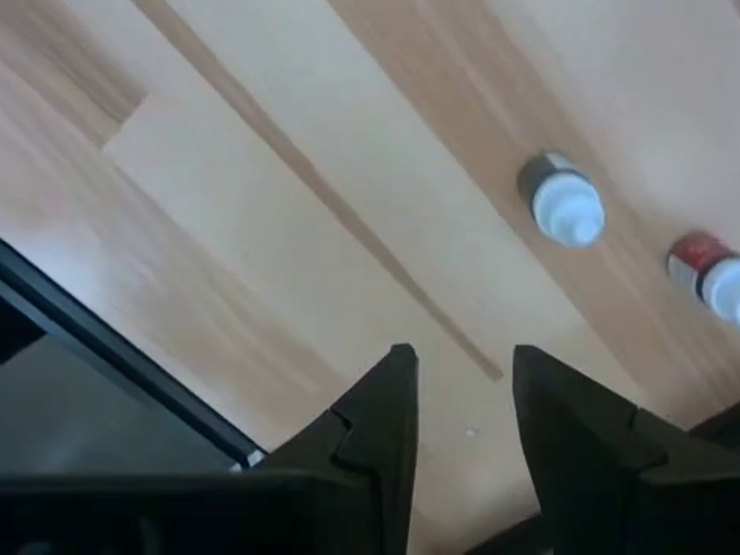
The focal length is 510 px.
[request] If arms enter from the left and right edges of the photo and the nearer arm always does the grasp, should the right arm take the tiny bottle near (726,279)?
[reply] Yes.
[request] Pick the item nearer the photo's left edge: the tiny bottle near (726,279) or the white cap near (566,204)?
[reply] The white cap.
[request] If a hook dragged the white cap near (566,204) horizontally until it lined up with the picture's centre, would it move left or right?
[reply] Left.
